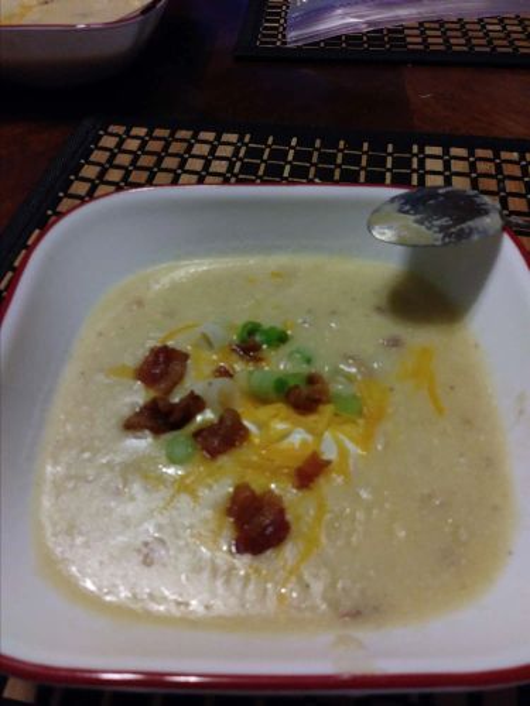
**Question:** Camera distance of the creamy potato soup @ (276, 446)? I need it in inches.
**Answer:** The creamy potato soup @ (276, 446) sits about 13.0 in away.

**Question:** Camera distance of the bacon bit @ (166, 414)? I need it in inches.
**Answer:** The bacon bit @ (166, 414) sits about 13.2 in away.

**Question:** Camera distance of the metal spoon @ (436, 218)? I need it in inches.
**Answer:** The metal spoon @ (436, 218) sits about 14.4 in away.

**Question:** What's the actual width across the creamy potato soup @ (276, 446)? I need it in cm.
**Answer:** I'd say 14.5 cm.

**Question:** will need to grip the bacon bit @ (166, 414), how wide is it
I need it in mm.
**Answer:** Looks like 11 mm.

